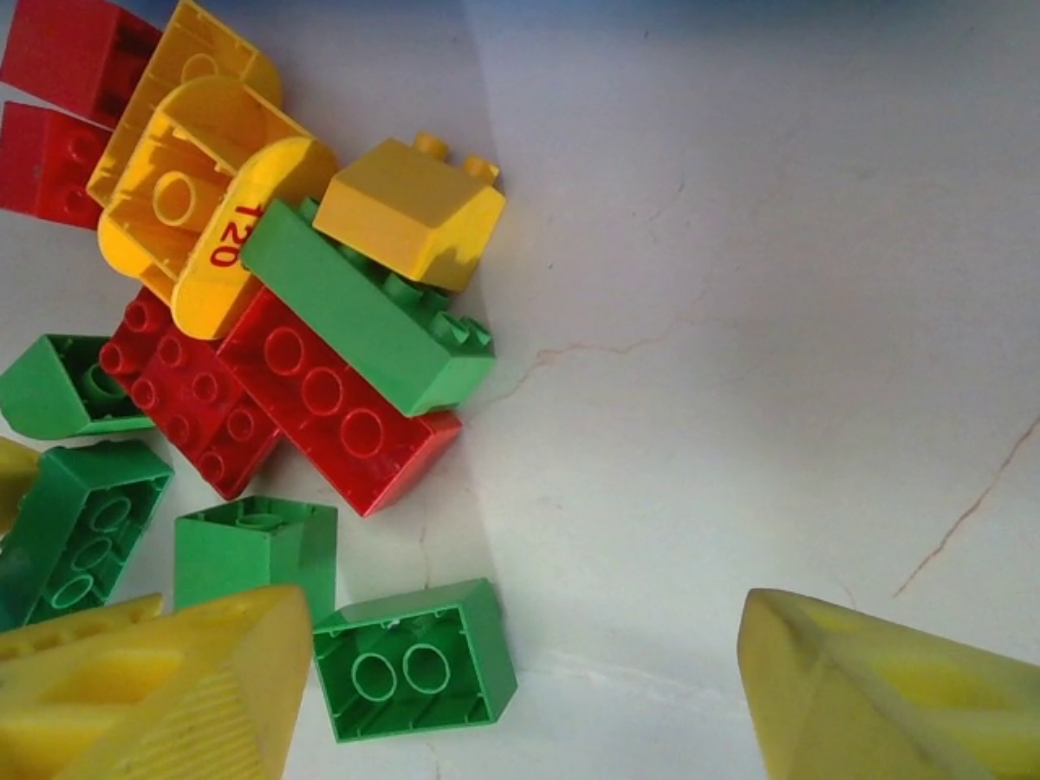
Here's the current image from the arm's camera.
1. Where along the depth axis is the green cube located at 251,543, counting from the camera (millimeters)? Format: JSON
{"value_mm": 167}
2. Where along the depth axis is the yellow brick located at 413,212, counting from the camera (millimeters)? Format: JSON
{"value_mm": 149}
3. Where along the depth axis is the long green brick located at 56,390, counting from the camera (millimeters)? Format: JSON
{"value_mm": 185}
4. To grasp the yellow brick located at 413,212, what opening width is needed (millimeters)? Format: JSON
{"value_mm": 40}
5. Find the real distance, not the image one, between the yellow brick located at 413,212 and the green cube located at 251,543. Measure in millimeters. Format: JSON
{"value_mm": 95}
